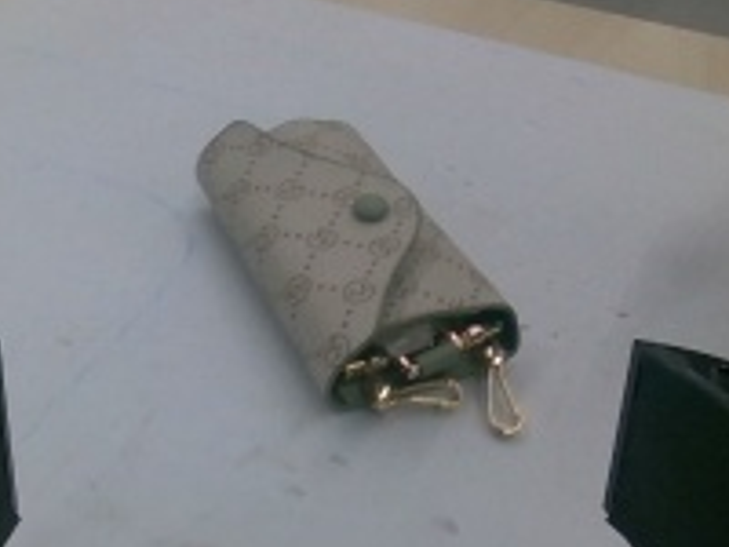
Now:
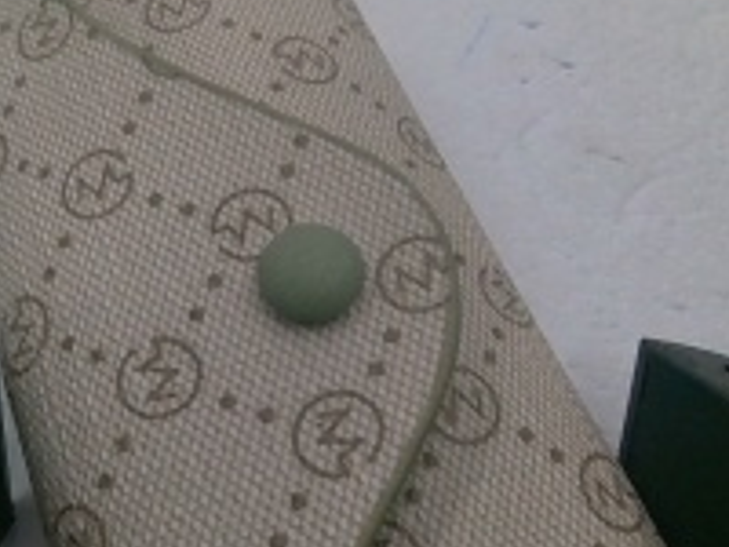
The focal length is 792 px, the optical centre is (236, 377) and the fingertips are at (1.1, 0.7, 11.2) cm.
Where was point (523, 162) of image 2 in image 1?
[451, 216]
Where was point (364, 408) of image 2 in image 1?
[392, 240]
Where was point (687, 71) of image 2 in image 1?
[523, 186]
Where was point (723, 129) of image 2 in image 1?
[539, 206]
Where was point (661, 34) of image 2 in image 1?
[511, 173]
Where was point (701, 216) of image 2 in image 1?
[528, 235]
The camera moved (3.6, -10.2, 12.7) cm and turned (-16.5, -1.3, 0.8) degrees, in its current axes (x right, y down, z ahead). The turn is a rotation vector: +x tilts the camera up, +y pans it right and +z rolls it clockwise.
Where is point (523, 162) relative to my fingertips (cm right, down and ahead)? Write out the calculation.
Match in image 1: (451, 216)
Lens distortion: small
Corrected for the turn = (451, 216) rotated by (16.5, 1.3, -0.8) degrees = (491, -50)
Parallax in y = -50 − 162 = -212 px
Pixels from centre = -50 − 377 = -427 px
Depth = (focal length × move down − pixels from centre × move ahead) / parallax = (792 × (-10.2) − (-427) × 12.7) / (-212) = (-8078.4 − (-5422.9)) / (-212) = -2655.5 / (-212) = 12.5 cm
Right of the camera = (x − centre x) × depth / focal length = (523 − 236) × 12.5 / 792 = 4.5 cm
Down from the camera = (y − centre y) × depth / focal length = (162 − 377) × 12.5 / 792 = -3.4 cm
From the fingertips = (right, down, depth) − fingertips = (4.5, -3.4, 12.5) − (1.1, 0.7, 11.2) = (3.4, -4.1, 1.3) cm
Between the fingers? no
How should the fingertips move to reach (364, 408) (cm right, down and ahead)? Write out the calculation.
Match in image 1: (392, 240)
Lens distortion: small
Corrected for the turn = (392, 240) rotated by (16.5, 1.3, -0.8) degrees = (424, -19)
Parallax in y = -19 − 408 = -427 px
Pixels from centre = -19 − 377 = -396 px
Depth = (focal length × move down − pixels from centre × move ahead) / parallax = (792 × (-10.2) − (-396) × 12.7) / (-427) = (-8078.4 − (-5029.2)) / (-427) = -3049.2 / (-427) = 7.1 cm
Right of the camera = (x − centre x) × depth / focal length = (364 − 236) × 7.1 / 792 = 1.1 cm
Down from the camera = (y − centre y) × depth / focal length = (408 − 377) × 7.1 / 792 = 0.3 cm
From the fingertips = (right, down, depth) − fingertips = (1.1, 0.3, 7.1) − (1.1, 0.7, 11.2) = (0.0, -0.4, -4.1) cm
Between the fingers? maybe
